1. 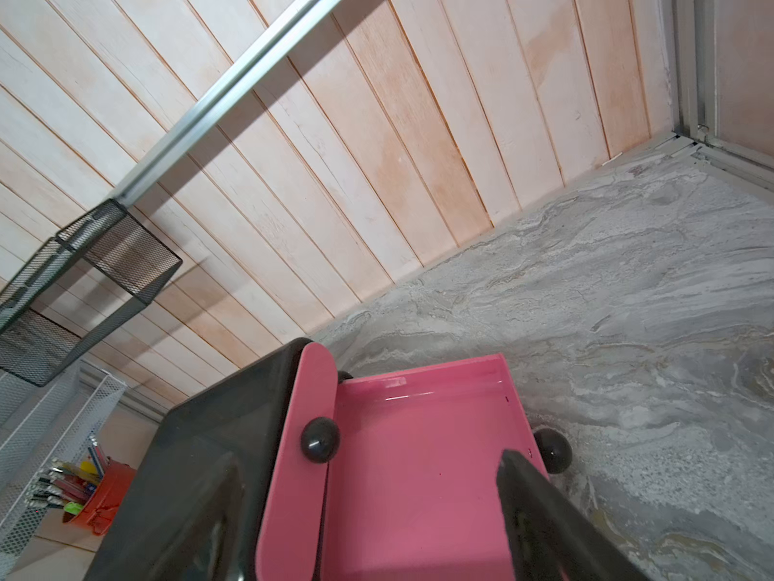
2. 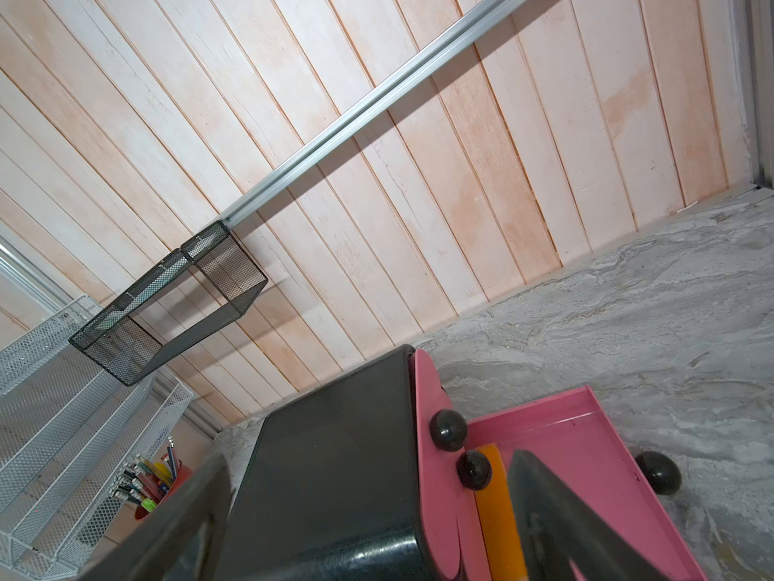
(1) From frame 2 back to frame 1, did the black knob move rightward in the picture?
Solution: No
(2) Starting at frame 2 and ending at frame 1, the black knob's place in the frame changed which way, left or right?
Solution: Left
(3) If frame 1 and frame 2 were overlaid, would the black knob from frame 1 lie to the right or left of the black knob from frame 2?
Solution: Left
